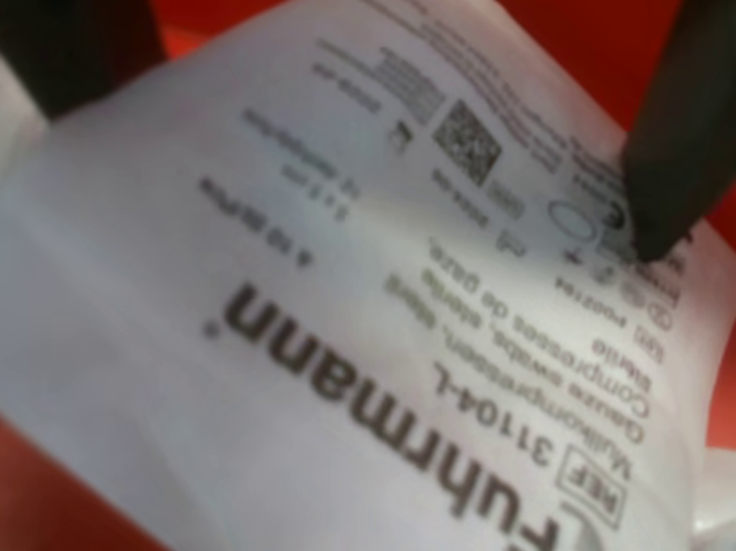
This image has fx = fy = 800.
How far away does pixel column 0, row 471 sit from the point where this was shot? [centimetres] 10.9
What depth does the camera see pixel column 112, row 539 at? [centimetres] 10.4
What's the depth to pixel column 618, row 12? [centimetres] 11.8
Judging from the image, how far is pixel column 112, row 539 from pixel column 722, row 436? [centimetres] 8.2
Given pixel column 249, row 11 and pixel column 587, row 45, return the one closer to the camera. pixel column 587, row 45
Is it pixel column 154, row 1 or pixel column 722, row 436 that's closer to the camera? pixel column 722, row 436
